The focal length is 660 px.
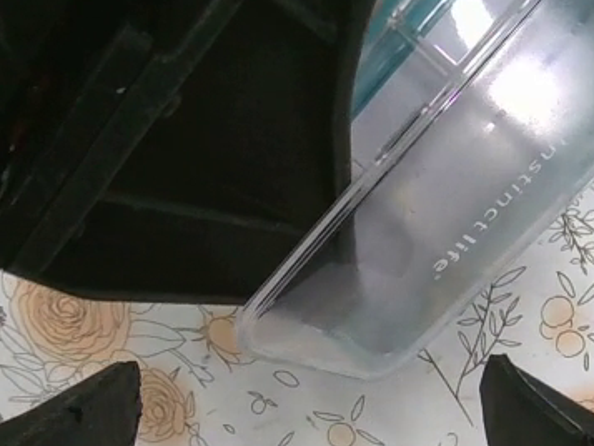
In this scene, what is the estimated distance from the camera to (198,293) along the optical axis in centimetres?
13.3

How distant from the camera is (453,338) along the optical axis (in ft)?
0.629

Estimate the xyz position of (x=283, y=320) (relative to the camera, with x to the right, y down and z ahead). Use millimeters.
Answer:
(-3, 23, 156)

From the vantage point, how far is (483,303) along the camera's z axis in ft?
0.619

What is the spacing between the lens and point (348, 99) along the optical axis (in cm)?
10.5

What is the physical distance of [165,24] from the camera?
8.8 cm

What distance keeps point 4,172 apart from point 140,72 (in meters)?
0.028

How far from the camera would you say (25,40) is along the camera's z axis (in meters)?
0.082

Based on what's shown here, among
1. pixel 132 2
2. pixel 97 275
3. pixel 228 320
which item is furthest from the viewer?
pixel 228 320

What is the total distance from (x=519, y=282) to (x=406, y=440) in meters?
0.061

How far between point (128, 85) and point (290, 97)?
0.085ft

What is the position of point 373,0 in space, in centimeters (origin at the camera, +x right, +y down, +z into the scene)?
(1.1, -3.0, 9.3)

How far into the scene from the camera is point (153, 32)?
3.47 inches

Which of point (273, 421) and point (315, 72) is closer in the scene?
point (315, 72)

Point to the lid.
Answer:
[516,152]

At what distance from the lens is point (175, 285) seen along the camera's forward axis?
12.8 centimetres

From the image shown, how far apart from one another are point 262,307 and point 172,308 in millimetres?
68

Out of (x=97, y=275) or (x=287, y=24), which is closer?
(x=287, y=24)
